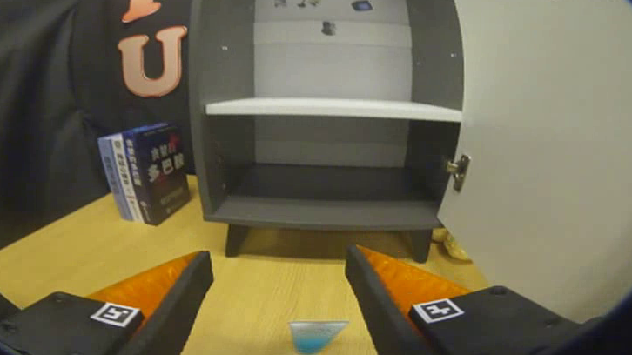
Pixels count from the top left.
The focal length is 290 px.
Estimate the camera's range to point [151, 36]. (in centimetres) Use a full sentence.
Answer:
Point [151, 36] has a depth from the camera of 81 cm.
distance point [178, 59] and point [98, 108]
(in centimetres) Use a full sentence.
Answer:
The vector from point [178, 59] to point [98, 108] has a length of 48 cm.
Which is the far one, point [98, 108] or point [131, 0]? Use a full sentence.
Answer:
From the camera's viewpoint, the farther of point [98, 108] and point [131, 0] is point [98, 108].
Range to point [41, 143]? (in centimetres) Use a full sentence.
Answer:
From where the picture was taken, point [41, 143] is about 81 cm away.
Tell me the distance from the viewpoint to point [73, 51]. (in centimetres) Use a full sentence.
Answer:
Along the camera's viewing axis, point [73, 51] is 81 cm out.
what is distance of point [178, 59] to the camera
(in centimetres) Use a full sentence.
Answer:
The picture puts point [178, 59] at a depth of 84 cm.
